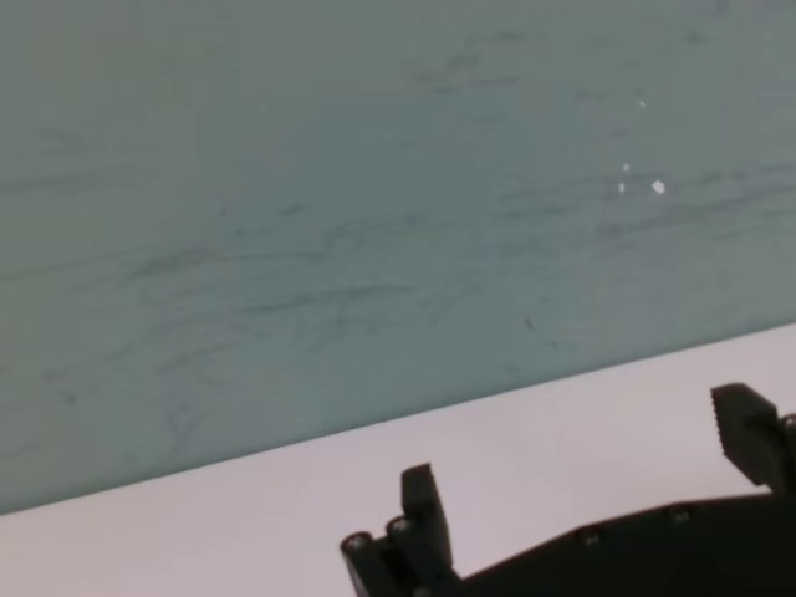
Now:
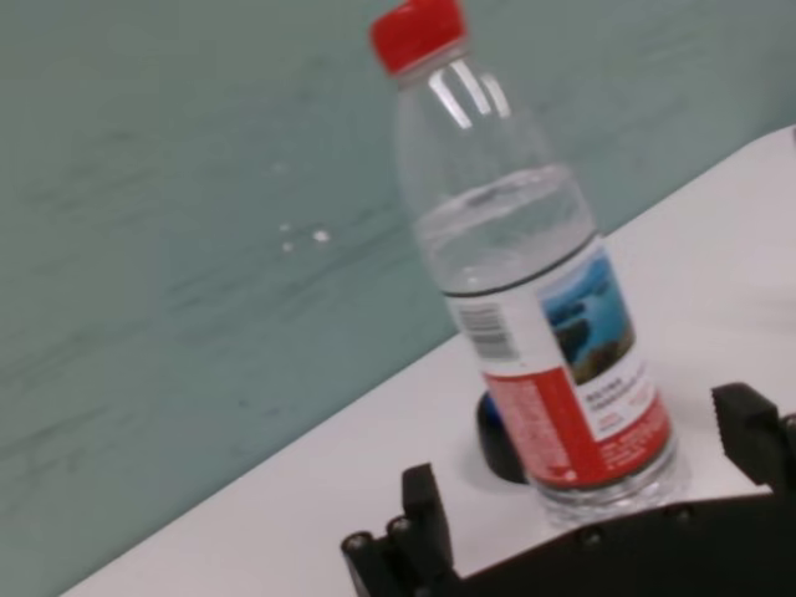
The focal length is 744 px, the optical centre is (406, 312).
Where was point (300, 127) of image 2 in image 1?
[679, 70]
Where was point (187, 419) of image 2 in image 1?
[474, 323]
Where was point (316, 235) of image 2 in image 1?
[654, 185]
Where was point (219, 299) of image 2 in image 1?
[541, 221]
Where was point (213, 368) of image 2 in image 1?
[512, 285]
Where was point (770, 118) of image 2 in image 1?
out of view
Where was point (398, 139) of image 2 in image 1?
out of view
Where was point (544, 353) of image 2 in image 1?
out of view
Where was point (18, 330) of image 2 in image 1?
[366, 196]
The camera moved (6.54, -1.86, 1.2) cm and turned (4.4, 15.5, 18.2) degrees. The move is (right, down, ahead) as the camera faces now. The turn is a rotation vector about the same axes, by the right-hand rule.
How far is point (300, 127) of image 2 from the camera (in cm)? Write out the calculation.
Same point in image 1: (679, 70)
Lens distortion: small
Without the rotation = (679, 70) rotated by (-4.4, -15.5, -18.2) degrees = (393, 103)
Shift in x = 393 − 300 = 93 px
Pixels from centre = 393 − 406 = -13 px
Depth = (focal length × move right − pixels from centre × move ahead) ÷ shift = (744 × 6.54 − (-13) × 1.2) ÷ 93 = (4865.76 − (-15.6)) ÷ 93 = 4881.36 ÷ 93 = 52.5 cm
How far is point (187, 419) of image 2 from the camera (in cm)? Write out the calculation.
Same point in image 1: (474, 323)
Lens distortion: small
Without the rotation = (474, 323) rotated by (-4.4, -15.5, -18.2) degrees = (284, 390)
Shift in x = 284 − 187 = 97 px
Pixels from centre = 284 − 406 = -122 px
Depth = (focal length × move right − pixels from centre × move ahead) ÷ shift = (744 × 6.54 − (-122) × 1.2) ÷ 97 = (4865.76 − (-146.4)) ÷ 97 = 5012.16 ÷ 97 = 51.7 cm
